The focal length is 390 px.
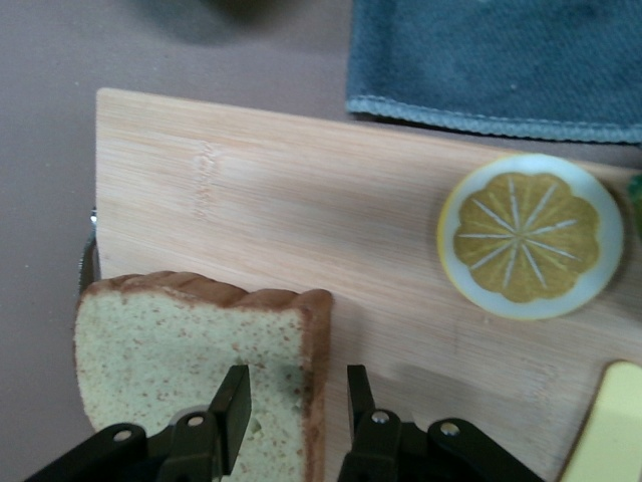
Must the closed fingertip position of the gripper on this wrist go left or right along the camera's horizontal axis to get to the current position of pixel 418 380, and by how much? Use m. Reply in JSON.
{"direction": "right", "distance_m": 0.051}

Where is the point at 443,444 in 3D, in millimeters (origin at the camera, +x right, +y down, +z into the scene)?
(32, 53, 101)

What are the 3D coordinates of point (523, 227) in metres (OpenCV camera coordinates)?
(0.069, -0.005, 0.134)

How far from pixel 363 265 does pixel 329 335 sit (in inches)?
1.45

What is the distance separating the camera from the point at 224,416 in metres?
0.123

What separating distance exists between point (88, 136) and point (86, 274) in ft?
0.276

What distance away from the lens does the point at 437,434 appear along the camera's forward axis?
10.5cm

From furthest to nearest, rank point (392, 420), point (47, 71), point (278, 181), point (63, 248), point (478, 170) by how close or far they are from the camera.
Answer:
point (63, 248)
point (47, 71)
point (278, 181)
point (478, 170)
point (392, 420)

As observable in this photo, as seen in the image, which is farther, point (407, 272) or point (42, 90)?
point (42, 90)

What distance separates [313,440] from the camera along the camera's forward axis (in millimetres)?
172

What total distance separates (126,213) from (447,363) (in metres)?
0.172

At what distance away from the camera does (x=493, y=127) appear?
14.1 centimetres

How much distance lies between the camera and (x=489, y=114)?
0.141m

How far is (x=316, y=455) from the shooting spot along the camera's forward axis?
0.177 m

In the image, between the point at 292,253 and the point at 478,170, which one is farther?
the point at 292,253

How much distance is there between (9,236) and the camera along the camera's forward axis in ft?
0.851

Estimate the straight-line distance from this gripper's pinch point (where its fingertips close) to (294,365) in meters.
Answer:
0.008

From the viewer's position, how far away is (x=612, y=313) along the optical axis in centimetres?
13.3

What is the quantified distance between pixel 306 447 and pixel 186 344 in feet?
0.237

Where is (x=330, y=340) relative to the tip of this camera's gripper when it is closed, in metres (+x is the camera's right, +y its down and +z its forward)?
(0.014, -0.016, 0.011)

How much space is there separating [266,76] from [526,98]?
107 millimetres

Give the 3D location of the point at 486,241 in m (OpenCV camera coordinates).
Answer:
(0.059, 0.000, 0.139)

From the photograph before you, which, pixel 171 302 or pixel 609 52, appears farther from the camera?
pixel 171 302

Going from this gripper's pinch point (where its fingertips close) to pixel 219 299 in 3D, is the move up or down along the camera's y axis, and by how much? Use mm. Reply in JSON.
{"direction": "up", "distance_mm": 34}

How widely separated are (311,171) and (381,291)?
5.8cm

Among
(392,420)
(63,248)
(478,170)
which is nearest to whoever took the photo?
(392,420)

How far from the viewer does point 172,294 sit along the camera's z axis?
18.0 cm
